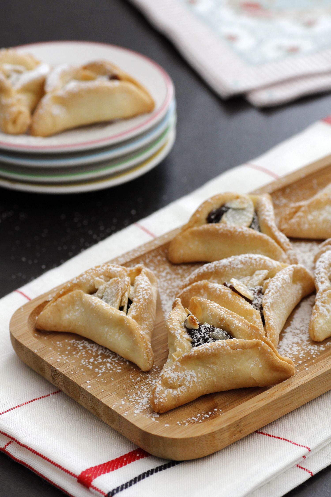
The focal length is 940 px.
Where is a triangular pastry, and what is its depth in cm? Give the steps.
Pixel: (214, 355)
Edges: (165, 363), (290, 359)
Size in pixels = sqrt((290 - 165)**2 + (363 - 359)**2) = 125 px
True size ~ 5.9 cm
Distance from the camera = focal length * true size / size in pixels = 940 * 5.9 / 125 = 44.4 cm
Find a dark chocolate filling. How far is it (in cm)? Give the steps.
Pixel: (222, 211)
Edges: (209, 213), (259, 223)
Size in pixels = sqrt((259 - 209)**2 + (223 - 213)**2) = 51 px
True size ~ 2.9 cm
Distance from the camera = focal length * true size / size in pixels = 940 * 2.9 / 51 = 53.5 cm
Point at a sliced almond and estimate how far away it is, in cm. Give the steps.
Pixel: (239, 212)
Edges: (222, 222), (252, 203)
Size in pixels = sqrt((252 - 222)**2 + (222 - 203)**2) = 36 px
True size ~ 2.0 cm
Distance from the camera = focal length * true size / size in pixels = 940 * 2.0 / 36 = 52.2 cm
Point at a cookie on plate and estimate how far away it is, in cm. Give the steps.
Pixel: (88, 98)
Edges: (36, 109), (143, 87)
Size in pixels = sqrt((143 - 36)**2 + (109 - 87)**2) = 109 px
True size ~ 7.0 cm
Distance from the camera = focal length * true size / size in pixels = 940 * 7.0 / 109 = 60.4 cm
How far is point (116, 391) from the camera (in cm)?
45.3
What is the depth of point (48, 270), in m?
0.552
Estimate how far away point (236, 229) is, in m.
0.513
